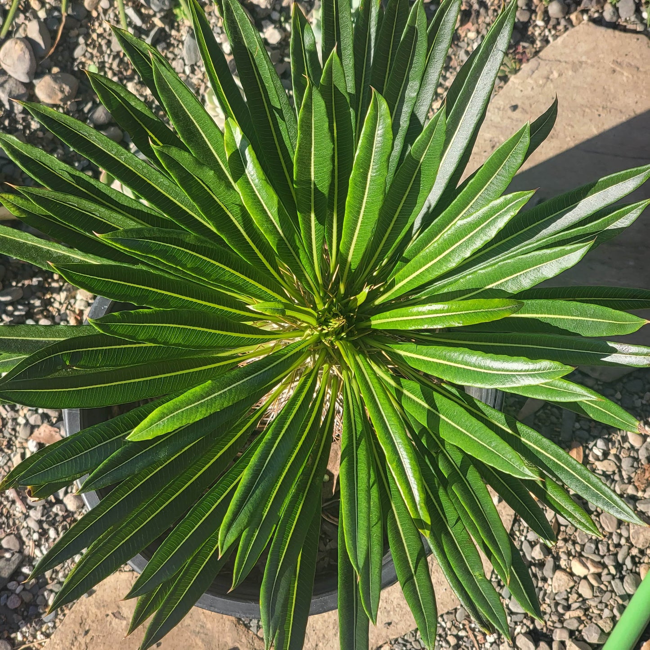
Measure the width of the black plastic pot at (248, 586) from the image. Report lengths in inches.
13.7 in
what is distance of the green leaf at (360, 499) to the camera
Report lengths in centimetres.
70.9 cm
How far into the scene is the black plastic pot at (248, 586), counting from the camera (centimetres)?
85.9 cm
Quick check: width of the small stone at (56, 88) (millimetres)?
41 mm
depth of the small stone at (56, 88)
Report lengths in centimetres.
113.0 cm
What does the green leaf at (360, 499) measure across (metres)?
0.032 m
